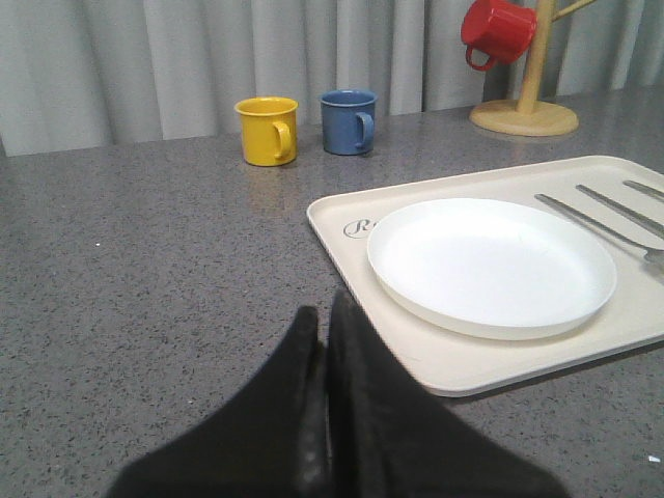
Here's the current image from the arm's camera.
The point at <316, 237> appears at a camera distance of 18 inches.
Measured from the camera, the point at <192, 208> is 21 inches away.
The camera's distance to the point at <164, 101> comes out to 27 inches.
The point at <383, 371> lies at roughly 3 inches from the camera.
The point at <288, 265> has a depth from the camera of 17 inches.
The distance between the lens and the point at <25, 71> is 25 inches.
